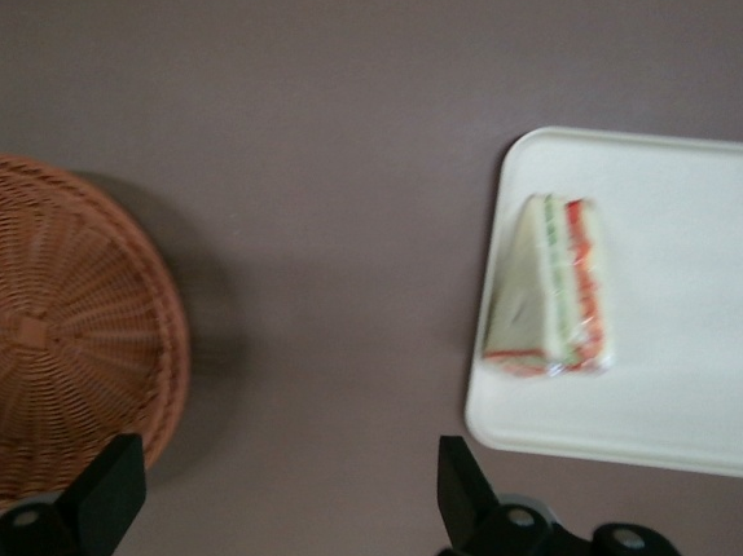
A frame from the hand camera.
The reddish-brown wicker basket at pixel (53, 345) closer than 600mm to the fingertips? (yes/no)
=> yes
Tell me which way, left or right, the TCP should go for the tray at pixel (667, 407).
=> right
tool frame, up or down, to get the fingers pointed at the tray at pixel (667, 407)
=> down
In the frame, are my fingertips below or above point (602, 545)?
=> above
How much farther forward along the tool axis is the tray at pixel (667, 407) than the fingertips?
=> 24.2cm
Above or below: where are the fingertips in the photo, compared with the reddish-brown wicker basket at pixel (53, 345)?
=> below
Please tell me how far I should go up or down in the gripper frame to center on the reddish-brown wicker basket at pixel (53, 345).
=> 4.7cm down
